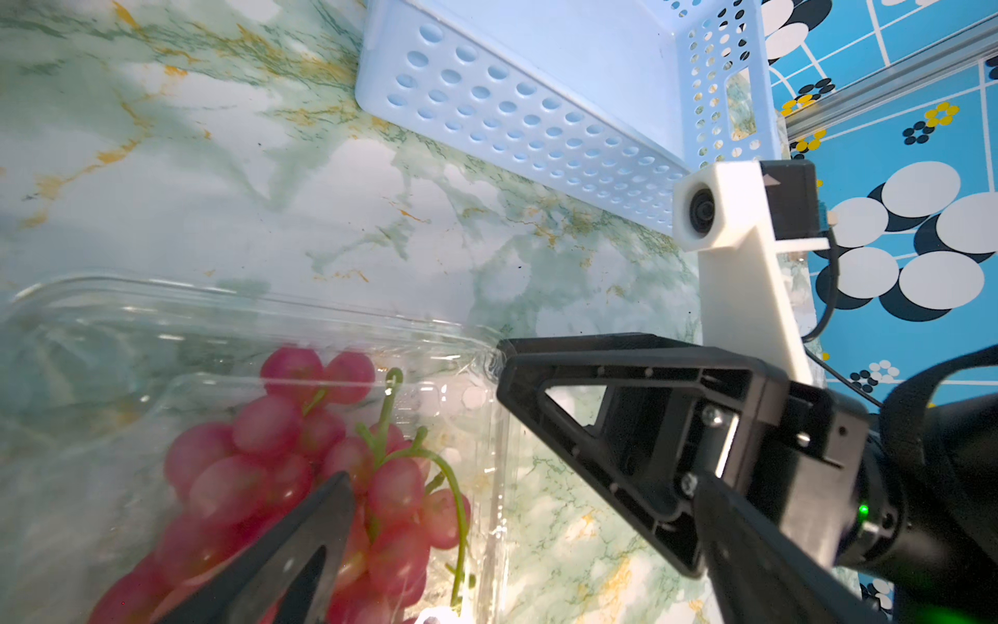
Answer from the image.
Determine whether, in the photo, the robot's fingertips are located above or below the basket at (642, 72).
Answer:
Below.
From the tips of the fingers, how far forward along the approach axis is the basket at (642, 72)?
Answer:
0.343 m.
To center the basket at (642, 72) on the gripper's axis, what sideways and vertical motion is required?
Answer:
Right by 0.127 m; up by 0.114 m.
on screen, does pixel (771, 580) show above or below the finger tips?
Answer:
Below.
